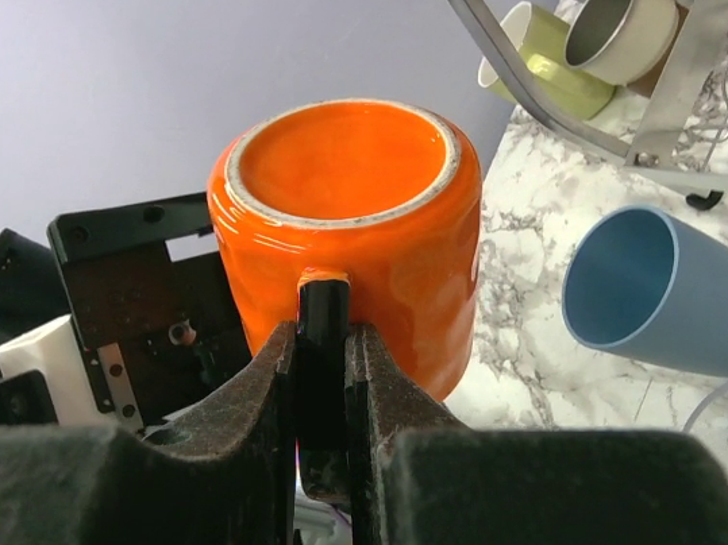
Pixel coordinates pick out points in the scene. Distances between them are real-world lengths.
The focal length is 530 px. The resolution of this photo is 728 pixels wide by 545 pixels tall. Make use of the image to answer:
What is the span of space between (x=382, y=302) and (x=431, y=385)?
4.4cm

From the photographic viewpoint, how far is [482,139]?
740 mm

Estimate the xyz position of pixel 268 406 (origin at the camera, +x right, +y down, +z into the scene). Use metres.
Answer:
(-0.016, 0.022, 0.088)

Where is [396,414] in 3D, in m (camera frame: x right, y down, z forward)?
(0.005, 0.022, 0.083)

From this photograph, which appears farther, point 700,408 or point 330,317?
point 700,408

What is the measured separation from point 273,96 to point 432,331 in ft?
1.938

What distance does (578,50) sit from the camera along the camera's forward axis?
0.442 m

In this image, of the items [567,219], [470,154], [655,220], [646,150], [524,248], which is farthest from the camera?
[524,248]

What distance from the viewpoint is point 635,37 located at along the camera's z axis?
385mm

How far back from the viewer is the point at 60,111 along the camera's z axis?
636 mm

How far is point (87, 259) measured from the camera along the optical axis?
23.0 centimetres

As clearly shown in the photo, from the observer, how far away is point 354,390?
3.77 inches

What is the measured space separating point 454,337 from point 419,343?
15 mm

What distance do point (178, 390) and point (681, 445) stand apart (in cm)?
25.8

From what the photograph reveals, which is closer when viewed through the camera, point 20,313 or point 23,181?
point 20,313

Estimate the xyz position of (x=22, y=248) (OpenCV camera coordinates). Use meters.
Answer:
(-0.188, -0.013, 0.286)

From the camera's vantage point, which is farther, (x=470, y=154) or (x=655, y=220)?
(x=655, y=220)

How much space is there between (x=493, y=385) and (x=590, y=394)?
136mm

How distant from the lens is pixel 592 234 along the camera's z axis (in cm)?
30.2

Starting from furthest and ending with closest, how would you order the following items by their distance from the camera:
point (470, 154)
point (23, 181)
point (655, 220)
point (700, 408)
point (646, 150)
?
point (23, 181), point (646, 150), point (700, 408), point (655, 220), point (470, 154)

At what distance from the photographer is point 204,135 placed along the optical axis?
674 millimetres

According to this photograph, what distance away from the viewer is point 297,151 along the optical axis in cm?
16.5

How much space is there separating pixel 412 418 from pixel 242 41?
26.45 inches
